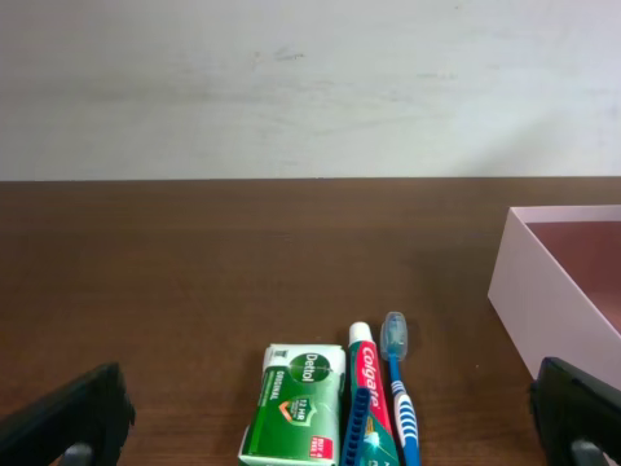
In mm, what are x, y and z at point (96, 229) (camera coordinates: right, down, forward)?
(-248, -4, 500)

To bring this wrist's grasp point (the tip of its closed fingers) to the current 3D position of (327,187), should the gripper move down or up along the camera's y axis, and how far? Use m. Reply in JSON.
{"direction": "up", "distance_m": 0.099}

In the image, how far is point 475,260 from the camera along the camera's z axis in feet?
1.41

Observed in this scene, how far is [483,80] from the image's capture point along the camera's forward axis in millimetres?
545

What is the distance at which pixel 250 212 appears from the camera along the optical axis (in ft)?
1.74

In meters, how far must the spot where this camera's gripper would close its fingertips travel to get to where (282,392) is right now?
0.18

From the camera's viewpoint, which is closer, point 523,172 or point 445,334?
point 445,334

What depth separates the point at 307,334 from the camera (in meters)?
0.35

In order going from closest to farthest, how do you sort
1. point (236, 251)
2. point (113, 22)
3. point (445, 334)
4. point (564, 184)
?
point (445, 334), point (236, 251), point (113, 22), point (564, 184)

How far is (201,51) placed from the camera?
533 mm

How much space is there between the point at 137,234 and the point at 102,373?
42.9 cm

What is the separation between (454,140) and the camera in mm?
586

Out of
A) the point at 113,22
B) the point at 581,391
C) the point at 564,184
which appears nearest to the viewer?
the point at 581,391

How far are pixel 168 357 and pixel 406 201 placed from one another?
0.35 m

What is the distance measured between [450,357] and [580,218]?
15.8cm

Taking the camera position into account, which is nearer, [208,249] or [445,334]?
[445,334]

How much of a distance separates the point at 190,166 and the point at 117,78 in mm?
142

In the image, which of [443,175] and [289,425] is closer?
[289,425]

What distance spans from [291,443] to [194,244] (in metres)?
0.28

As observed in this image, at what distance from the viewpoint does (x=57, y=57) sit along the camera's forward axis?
1.770ft

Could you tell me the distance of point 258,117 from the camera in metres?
0.57

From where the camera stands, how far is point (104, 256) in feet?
1.48

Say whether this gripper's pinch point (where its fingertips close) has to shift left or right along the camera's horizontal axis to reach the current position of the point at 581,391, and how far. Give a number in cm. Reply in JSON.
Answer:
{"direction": "right", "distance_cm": 4.6}

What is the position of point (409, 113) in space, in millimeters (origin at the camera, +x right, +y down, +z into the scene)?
(136, -164, 569)

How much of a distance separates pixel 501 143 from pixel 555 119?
79 millimetres

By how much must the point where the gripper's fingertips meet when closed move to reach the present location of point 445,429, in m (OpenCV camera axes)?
(0.083, 0.093, 0.172)

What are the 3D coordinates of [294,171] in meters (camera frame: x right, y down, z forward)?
(-0.023, -0.089, 0.614)
